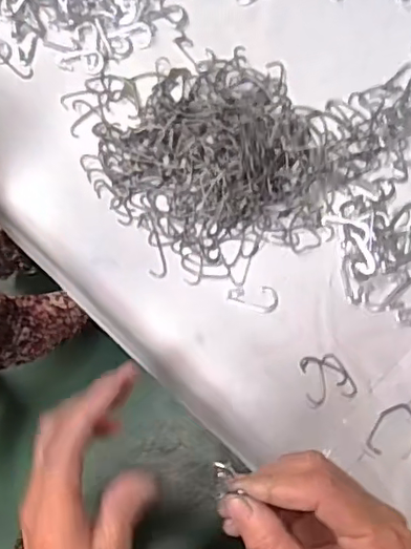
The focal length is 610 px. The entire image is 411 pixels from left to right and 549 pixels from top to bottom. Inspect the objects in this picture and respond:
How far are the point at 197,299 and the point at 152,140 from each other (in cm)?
12.4

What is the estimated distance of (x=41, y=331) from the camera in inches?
36.63

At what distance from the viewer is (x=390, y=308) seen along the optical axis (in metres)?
0.443

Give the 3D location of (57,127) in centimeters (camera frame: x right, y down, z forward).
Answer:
(-11.3, -10.7, 48.2)

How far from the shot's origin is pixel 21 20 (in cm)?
50.5

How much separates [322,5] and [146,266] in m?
0.240

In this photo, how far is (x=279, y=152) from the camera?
0.461 m

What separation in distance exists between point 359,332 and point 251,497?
207 millimetres

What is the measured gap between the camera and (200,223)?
0.460m

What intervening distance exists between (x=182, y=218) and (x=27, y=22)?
0.652ft

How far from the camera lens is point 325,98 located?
484mm

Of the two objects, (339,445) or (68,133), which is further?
(68,133)

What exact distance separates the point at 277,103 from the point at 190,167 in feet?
0.264

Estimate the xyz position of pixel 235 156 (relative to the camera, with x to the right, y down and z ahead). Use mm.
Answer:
(20, -80, 455)

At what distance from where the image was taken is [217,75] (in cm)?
48.9

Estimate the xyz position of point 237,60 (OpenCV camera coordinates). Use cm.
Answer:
(2.3, -15.6, 49.4)

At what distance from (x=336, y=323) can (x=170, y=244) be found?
13.3 cm

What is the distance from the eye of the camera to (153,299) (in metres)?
0.445

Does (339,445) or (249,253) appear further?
(249,253)

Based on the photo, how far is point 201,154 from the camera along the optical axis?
0.466 meters

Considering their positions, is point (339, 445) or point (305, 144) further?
point (305, 144)
